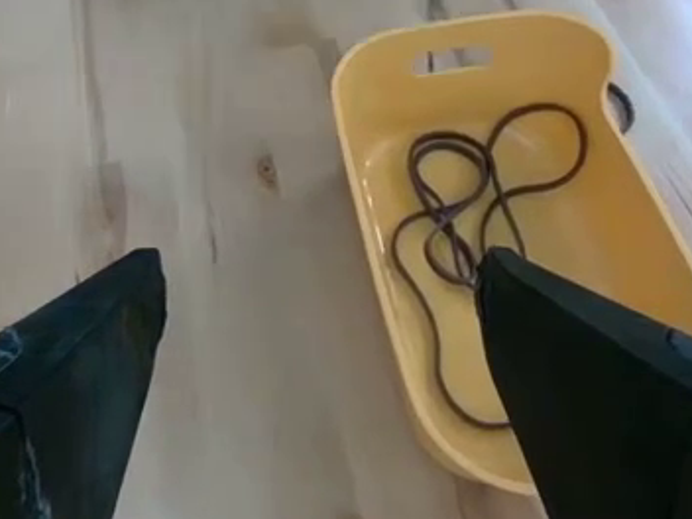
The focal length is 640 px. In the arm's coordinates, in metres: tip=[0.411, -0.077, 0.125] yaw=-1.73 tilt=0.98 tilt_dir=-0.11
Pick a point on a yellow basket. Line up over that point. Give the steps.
Yellow basket: at (510, 219)
Going straight down, the gripper lands at: (329, 449)
Offset right in the image ≈ 0.073 m
Offset up in the image ≈ 0.080 m
Image right, in the arm's axes = (cos(yaw), sin(yaw)) = (cos(-1.73), sin(-1.73)) = (-0.159, -0.987)
Image up, in the arm's axes = (-sin(yaw), cos(yaw)) = (0.987, -0.159)
Move = offset right × image right + offset up × image up = 0.073 × (-0.159, -0.987) + 0.080 × (0.987, -0.159) = (0.067, -0.085) m
Goal = tip + move = (0.411, -0.077) + (0.067, -0.085) = (0.478, -0.162) m
Distance to move = √(0.067² + (-0.085)²) = 0.108 m
Lined up before the move (within 0.02 m)? 0.108 ≥ 0.02, so no
